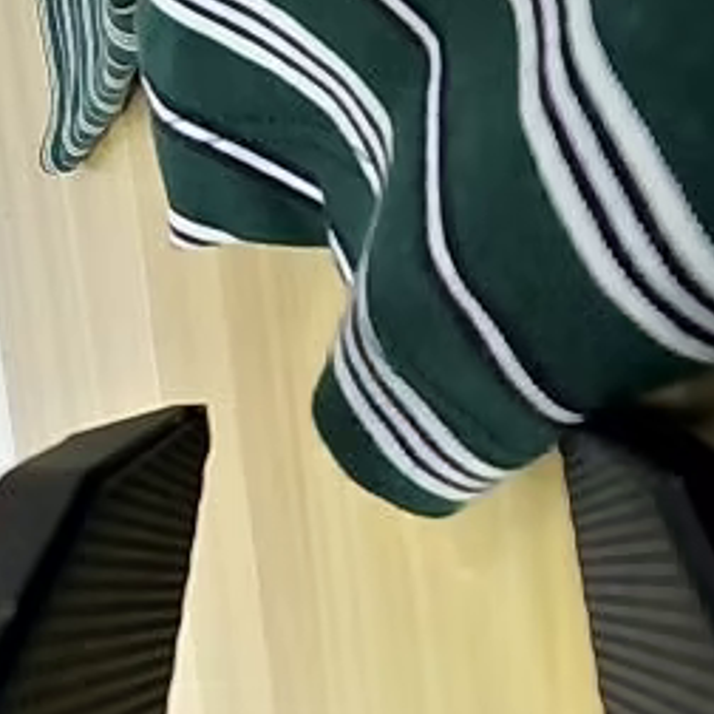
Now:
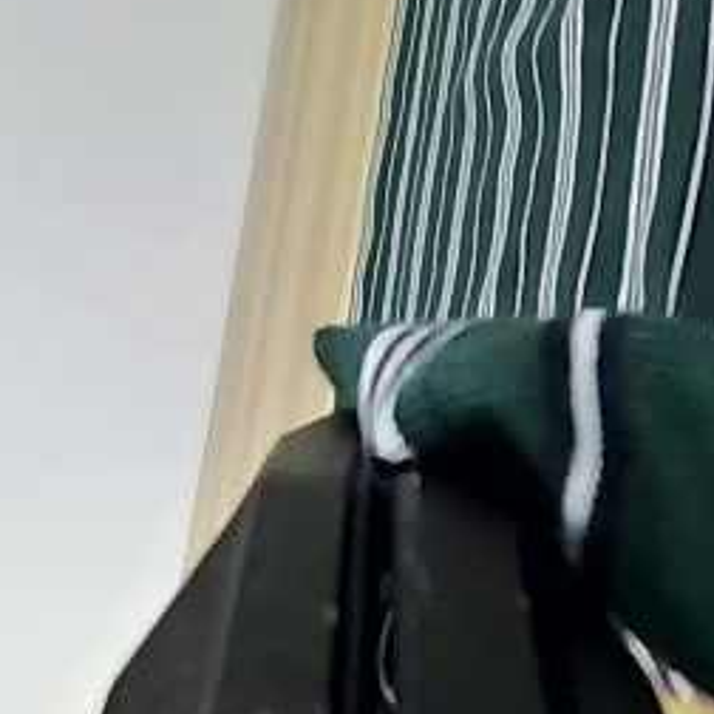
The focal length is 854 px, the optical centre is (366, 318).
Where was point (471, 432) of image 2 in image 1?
moved
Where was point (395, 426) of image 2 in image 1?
moved
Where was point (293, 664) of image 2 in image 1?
on the gripper
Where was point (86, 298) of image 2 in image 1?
out of view
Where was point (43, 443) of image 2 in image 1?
out of view
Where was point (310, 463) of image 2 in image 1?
on the gripper
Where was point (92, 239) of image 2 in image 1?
out of view
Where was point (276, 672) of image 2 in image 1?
on the gripper
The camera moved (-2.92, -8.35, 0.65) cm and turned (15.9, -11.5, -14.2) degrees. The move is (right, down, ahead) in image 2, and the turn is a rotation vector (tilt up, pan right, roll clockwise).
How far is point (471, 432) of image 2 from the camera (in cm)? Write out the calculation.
In image 1: it moved, so can't triangulate
Depth by eye ≈ 7.0 cm
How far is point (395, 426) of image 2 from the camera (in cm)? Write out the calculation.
In image 1: it moved, so can't triangulate
Depth by eye ≈ 7.2 cm
